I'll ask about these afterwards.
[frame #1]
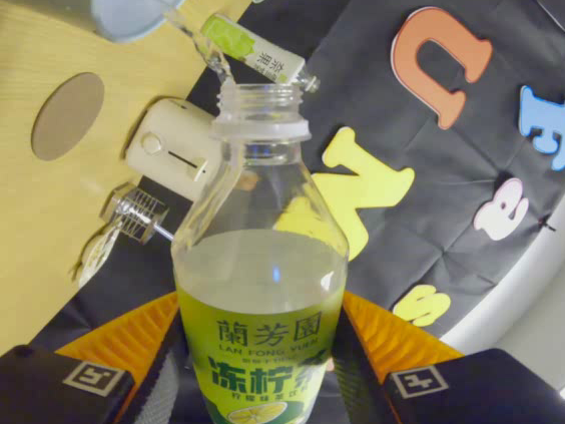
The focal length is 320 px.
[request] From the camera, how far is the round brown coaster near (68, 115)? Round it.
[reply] 28 centimetres.
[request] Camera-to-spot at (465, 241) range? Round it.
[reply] 100 centimetres.
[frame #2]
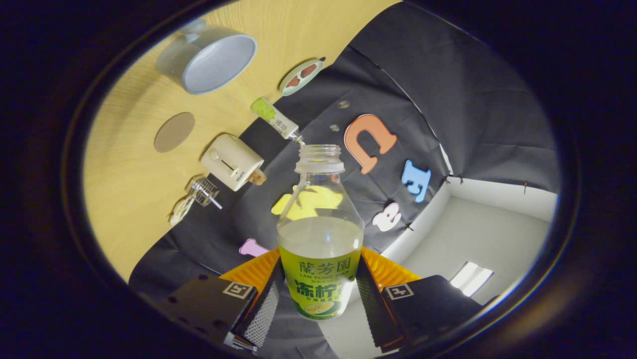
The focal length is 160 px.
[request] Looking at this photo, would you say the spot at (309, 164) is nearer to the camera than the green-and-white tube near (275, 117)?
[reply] Yes.
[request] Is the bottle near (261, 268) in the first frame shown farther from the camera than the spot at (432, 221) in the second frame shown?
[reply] No.
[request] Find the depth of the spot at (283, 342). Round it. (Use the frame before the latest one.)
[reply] 10 centimetres.
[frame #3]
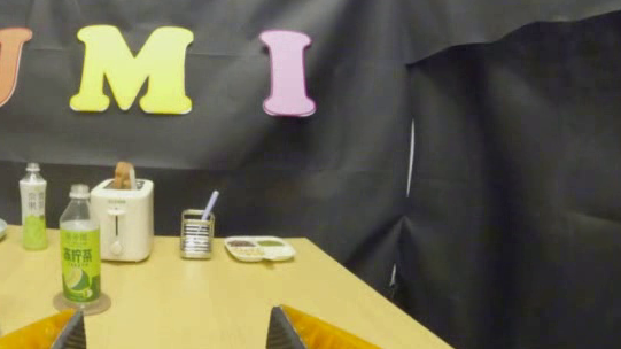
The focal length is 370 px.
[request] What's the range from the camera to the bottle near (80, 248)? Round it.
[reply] 44 centimetres.
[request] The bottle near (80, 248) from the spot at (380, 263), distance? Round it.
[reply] 101 centimetres.
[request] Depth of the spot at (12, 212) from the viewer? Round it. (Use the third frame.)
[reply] 79 centimetres.
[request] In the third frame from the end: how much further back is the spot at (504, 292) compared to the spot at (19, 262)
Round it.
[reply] 88 centimetres.
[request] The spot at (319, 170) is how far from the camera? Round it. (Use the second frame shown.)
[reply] 10 centimetres.
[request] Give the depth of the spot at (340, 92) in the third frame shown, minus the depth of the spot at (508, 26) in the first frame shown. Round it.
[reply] 55 centimetres.
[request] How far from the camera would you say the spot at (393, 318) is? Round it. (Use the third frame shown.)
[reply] 56 centimetres.
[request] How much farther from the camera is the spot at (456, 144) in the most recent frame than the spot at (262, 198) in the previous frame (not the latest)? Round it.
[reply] 27 centimetres.
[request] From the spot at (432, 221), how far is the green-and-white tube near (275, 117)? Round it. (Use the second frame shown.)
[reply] 189 centimetres.
